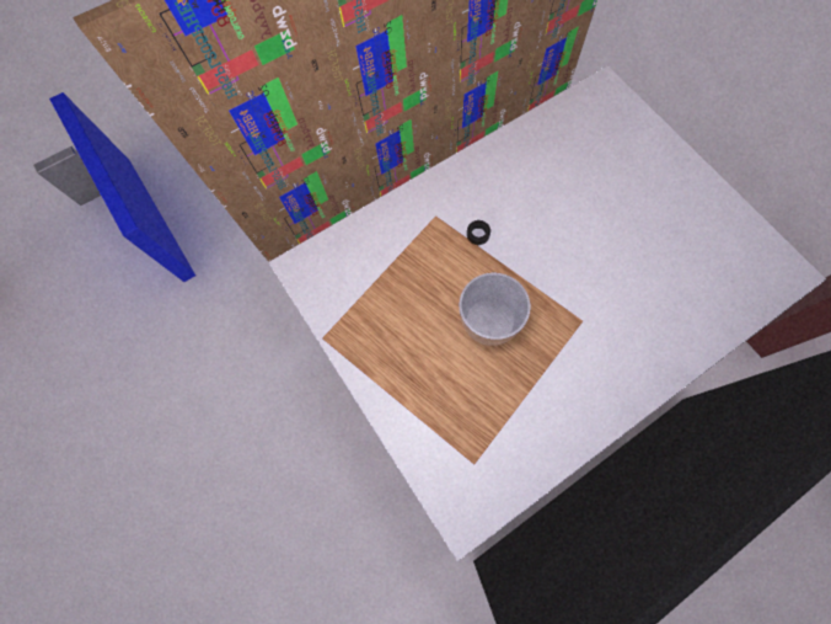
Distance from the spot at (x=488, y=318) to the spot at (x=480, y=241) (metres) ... 0.18 metres
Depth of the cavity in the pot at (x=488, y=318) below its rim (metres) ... 0.09 metres
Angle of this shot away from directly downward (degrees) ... 20 degrees
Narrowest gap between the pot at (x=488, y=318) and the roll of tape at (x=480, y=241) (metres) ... 0.12 metres
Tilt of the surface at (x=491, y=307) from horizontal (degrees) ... 0 degrees
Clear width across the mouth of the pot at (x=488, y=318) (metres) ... 0.13 metres
